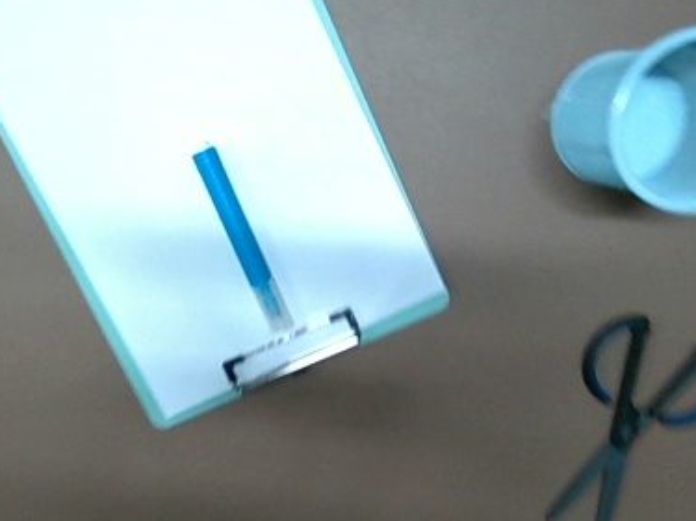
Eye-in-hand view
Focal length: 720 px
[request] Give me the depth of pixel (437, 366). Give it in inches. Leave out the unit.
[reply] 19.4
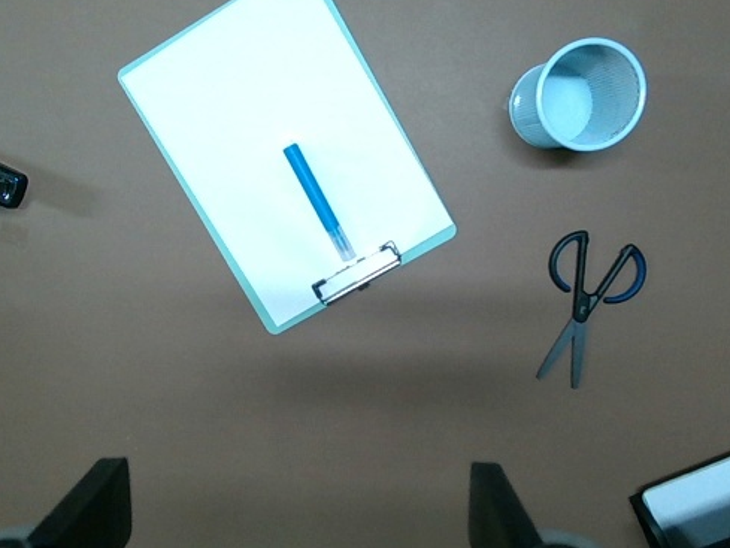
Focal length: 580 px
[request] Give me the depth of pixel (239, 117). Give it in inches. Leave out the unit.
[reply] 22.5
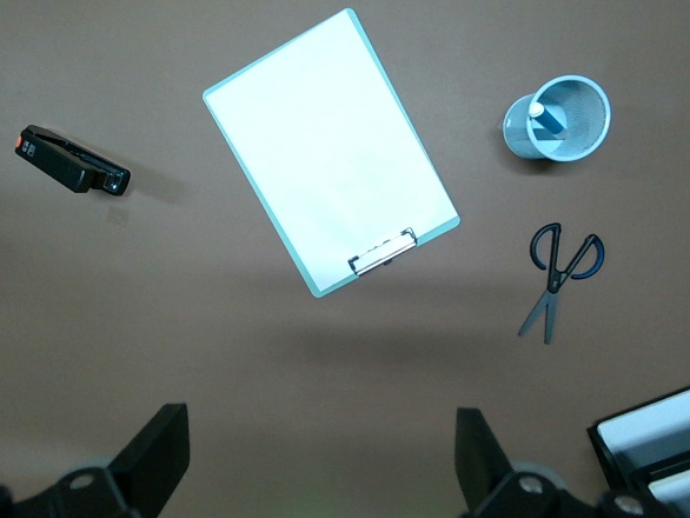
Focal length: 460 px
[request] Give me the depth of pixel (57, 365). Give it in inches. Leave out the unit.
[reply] 26.2
